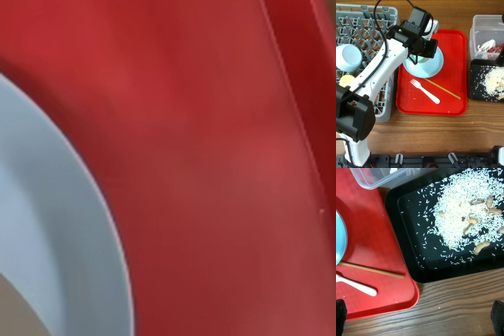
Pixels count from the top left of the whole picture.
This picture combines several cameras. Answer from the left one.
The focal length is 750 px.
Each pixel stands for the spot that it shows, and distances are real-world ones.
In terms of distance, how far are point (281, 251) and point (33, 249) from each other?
9.4 cm

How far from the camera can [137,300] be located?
0.824 feet

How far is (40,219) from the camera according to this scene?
0.773 ft

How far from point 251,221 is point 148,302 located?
49 millimetres

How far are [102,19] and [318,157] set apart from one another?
3.71 inches

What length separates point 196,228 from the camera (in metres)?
0.26

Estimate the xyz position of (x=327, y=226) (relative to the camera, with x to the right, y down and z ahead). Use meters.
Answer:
(0.059, 0.022, 0.284)

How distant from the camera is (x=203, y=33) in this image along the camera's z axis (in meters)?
0.27

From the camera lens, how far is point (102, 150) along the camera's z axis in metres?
0.25

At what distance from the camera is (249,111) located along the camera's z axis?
10.82 inches

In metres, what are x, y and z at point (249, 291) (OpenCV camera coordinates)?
(0.029, 0.045, 0.268)

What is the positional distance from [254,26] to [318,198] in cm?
6.7

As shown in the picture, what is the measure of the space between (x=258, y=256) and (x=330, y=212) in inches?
1.35

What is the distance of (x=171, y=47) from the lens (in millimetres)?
265

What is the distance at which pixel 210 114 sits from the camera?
10.58 inches

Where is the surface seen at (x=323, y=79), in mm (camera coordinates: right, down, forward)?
(55, -31, 276)

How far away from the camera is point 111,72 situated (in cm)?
25.6
